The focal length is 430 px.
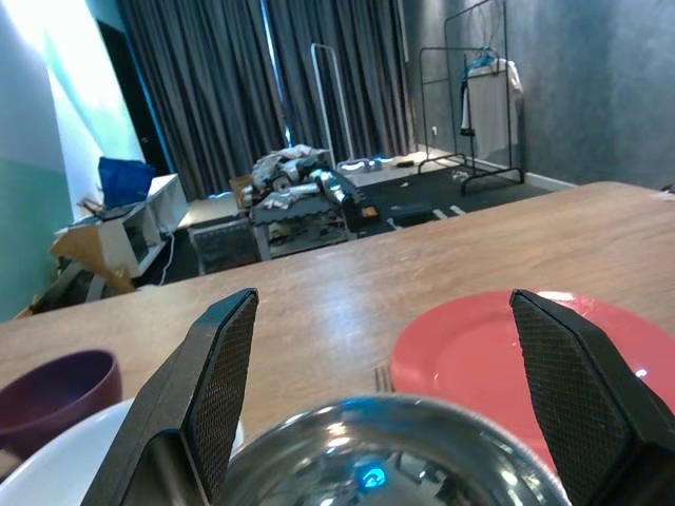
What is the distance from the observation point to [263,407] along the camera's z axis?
35.8cm

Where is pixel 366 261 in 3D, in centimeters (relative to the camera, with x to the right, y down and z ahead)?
(4.2, 2.0, 61.1)

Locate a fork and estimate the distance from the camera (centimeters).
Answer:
(382, 376), 36.9 centimeters

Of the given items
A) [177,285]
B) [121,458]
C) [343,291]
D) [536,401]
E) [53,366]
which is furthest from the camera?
[177,285]

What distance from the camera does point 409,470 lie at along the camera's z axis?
8.52 inches

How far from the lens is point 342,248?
678 mm

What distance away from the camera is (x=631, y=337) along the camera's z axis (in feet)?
1.138

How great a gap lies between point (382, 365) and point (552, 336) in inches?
12.10

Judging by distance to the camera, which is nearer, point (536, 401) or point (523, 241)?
point (536, 401)

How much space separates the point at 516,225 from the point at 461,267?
0.165 meters

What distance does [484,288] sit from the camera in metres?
0.481

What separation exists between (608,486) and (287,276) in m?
0.556

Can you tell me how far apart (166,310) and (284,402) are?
29.6 cm

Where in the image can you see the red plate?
(505, 352)

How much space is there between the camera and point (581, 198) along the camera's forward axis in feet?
2.326

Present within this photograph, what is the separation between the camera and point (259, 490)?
0.219 m

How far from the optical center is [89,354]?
380 millimetres

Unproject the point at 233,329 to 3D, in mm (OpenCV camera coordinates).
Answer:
(-22, 17, 89)
